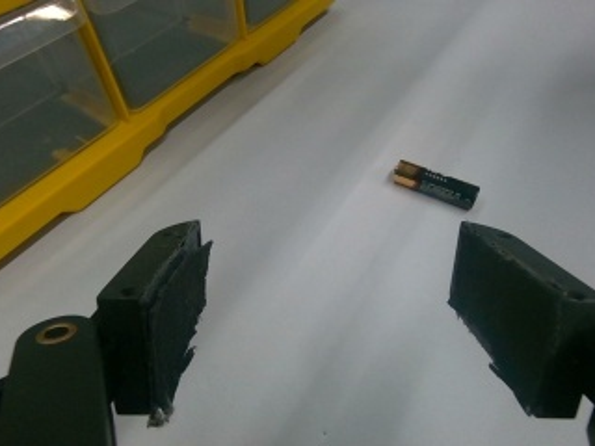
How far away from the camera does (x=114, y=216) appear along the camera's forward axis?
0.246 m

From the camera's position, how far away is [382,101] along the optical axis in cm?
31.1

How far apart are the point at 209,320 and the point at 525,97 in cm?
28.5

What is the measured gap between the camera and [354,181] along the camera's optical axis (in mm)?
259

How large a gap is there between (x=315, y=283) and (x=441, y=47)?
26.5 cm

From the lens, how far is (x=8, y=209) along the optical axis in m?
0.219

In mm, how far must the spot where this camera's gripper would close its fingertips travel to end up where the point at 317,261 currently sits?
111

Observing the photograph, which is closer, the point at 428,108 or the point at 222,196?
the point at 222,196

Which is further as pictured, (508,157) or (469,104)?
(469,104)

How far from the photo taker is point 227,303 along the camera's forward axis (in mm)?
209

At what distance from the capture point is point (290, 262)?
0.733 feet

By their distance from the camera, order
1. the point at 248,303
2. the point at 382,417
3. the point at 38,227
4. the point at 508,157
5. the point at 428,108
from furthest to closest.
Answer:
1. the point at 428,108
2. the point at 508,157
3. the point at 38,227
4. the point at 248,303
5. the point at 382,417

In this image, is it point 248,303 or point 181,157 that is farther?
point 181,157

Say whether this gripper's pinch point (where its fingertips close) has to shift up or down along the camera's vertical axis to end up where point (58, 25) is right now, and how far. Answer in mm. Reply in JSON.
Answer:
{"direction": "up", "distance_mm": 104}

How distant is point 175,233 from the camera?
0.091 metres

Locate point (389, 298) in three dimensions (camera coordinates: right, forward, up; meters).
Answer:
(0.047, 0.208, -0.039)

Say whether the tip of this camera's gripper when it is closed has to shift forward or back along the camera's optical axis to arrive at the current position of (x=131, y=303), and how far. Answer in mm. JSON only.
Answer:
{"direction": "back", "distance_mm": 47}

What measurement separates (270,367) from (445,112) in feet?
0.734

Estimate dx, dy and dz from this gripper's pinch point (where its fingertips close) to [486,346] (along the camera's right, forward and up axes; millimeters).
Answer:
(34, -23, -20)

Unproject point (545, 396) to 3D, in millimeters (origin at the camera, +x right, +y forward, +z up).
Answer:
(45, 74, -32)

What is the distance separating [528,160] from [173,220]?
9.19 inches

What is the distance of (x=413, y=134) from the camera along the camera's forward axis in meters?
0.286

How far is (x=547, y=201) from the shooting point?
246 millimetres

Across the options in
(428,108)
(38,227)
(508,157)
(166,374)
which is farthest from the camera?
(428,108)

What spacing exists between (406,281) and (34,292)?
19.9 centimetres

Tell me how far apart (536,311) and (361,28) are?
1.205 ft

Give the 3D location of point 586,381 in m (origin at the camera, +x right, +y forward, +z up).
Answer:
(0.052, 0.072, -0.028)
